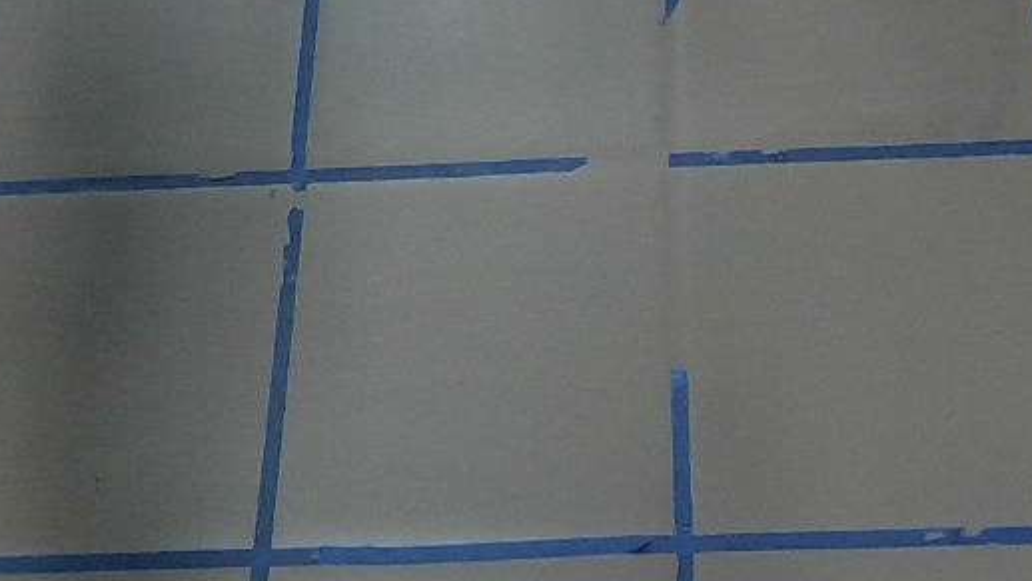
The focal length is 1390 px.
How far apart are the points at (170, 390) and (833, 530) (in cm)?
40.1
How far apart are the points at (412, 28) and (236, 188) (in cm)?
15.6
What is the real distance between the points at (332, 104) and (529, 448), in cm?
26.7
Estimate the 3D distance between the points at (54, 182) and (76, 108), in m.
0.054
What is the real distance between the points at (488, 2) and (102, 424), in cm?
36.0
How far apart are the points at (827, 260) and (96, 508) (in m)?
0.454
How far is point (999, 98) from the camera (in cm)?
89.0
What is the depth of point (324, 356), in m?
0.841
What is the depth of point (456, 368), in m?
0.834
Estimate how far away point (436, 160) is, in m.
0.893
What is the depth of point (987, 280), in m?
0.838
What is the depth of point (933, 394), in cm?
80.8
